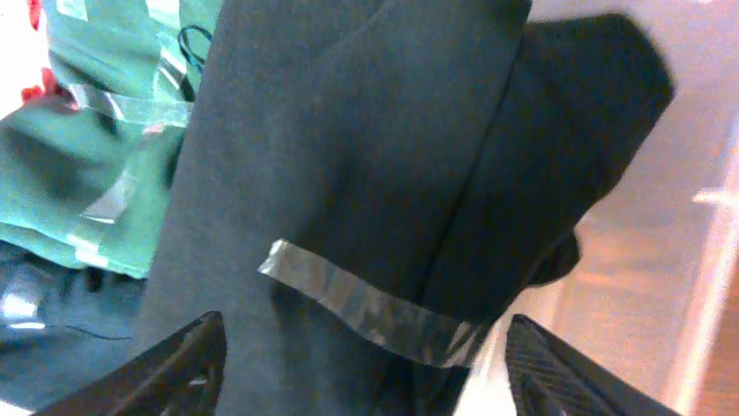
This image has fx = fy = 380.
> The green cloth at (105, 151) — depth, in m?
0.168 meters.
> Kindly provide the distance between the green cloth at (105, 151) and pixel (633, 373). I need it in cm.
29.1 centimeters.
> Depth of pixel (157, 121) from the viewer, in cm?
17.2 centimeters.
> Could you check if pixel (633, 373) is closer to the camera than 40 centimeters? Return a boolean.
True
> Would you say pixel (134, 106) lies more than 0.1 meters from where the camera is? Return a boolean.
True
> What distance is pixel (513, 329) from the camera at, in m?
0.092 meters.
